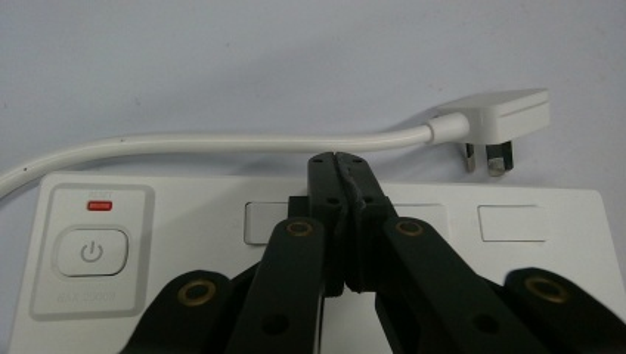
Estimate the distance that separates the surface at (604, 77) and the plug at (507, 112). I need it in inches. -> Close to 4.8 in.
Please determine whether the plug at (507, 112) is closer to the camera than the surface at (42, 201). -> no
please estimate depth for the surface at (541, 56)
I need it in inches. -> That's 7.2 in.
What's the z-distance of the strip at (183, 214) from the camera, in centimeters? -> It's roughly 10.2 cm from the lens.
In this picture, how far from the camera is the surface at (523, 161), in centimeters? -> 16.4 cm.
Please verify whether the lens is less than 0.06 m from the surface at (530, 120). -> no
